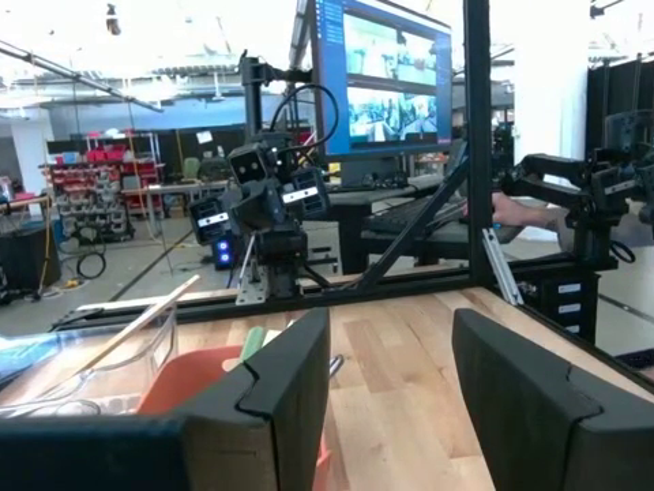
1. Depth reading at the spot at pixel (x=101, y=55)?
404.0 centimeters
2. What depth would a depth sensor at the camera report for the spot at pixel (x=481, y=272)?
59.0 centimeters
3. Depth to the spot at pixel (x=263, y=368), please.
7.3 centimeters
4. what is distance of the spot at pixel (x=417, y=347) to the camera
45.0 centimeters
